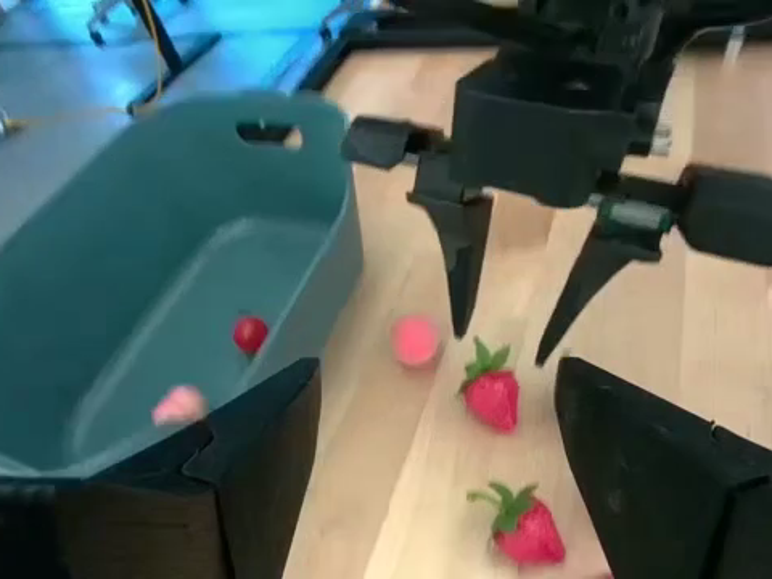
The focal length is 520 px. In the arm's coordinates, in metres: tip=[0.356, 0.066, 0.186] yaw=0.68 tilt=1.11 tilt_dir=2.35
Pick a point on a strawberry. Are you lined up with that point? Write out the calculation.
Strawberry: pixel (526, 537)
Spot straight below the gripper: below the picture
Gap right in the picture ≈ 0.021 m
Gap up in the picture ≈ 0.021 m
Picture right, in the arm's axes = (cos(yaw), sin(yaw)) = (cos(0.68), sin(0.68)) = (0.778, 0.629)
Picture up, in the arm's axes = (-sin(yaw), cos(yaw)) = (-0.629, 0.778)
Move = gap right · picture right + gap up · picture up = 0.021 · (0.778, 0.629) + 0.021 · (-0.629, 0.778) = (0.003, 0.030) m
Goal = tip + move = (0.356, 0.066) + (0.003, 0.030) = (0.359, 0.096) m
Length of the move = √(0.003² + 0.030²) = 0.030 m
Lined up (within 0.02 m)? 0.030 ≥ 0.02, so no
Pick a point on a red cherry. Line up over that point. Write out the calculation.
Red cherry: pixel (251, 328)
Spot straight below the gripper: below the picture
Gap right in the picture ≈ -0.144 m
Gap up in the picture ≈ 0.170 m
Picture right, in the arm's axes = (cos(yaw), sin(yaw)) = (cos(0.68), sin(0.68)) = (0.778, 0.629)
Picture up, in the arm's axes = (-sin(yaw), cos(yaw)) = (-0.629, 0.778)
Move = gap right · picture right + gap up · picture up = -0.144 · (0.778, 0.629) + 0.170 · (-0.629, 0.778) = (-0.219, 0.042) m
Goal = tip + move = (0.356, 0.066) + (-0.219, 0.042) = (0.137, 0.108) m
Length of the move = √((-0.219)² + 0.042²) = 0.223 m
Lined up to begin with (within 0.02 m)? 0.223 ≥ 0.02, so no
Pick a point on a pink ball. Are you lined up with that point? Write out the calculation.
Pink ball: pixel (415, 332)
Spot straight below the gripper: below the picture
Gap right in the picture ≈ -0.029 m
Gap up in the picture ≈ 0.151 m
Picture right, in the arm's axes = (cos(yaw), sin(yaw)) = (cos(0.68), sin(0.68)) = (0.778, 0.629)
Picture up, in the arm's axes = (-sin(yaw), cos(yaw)) = (-0.629, 0.778)
Move = gap right · picture right + gap up · picture up = -0.029 · (0.778, 0.629) + 0.151 · (-0.629, 0.778) = (-0.118, 0.099) m
Goal = tip + move = (0.356, 0.066) + (-0.118, 0.099) = (0.238, 0.165) m
Length of the move = √((-0.118)² + 0.099²) = 0.154 m
Lined up (within 0.02 m)? 0.154 ≥ 0.02, so no
